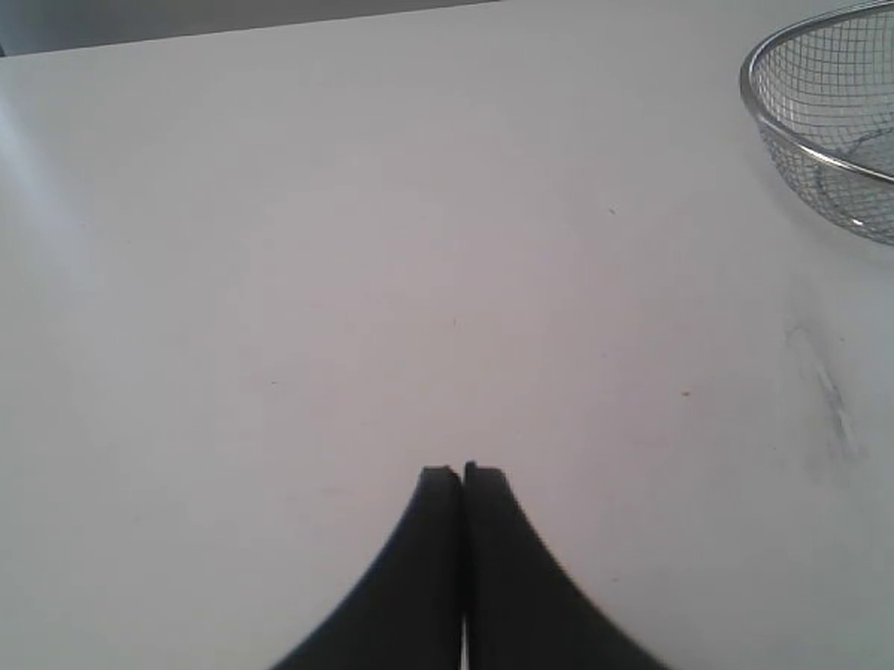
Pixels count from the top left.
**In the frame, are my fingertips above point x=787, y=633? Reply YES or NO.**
YES.

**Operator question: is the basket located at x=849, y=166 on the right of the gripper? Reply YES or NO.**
YES

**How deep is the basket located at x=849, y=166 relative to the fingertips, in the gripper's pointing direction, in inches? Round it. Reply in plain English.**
Depth-wise, along the approach, the basket located at x=849, y=166 lies in front of the fingers by 8 in.

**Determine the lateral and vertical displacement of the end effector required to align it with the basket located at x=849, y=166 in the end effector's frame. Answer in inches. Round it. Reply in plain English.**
To center the basket located at x=849, y=166 on the tool axis, the gripper moves 7 in to the right and 1 in up.

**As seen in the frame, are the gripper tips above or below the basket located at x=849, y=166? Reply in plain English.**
In the frame, the gripper tips are below the basket located at x=849, y=166.

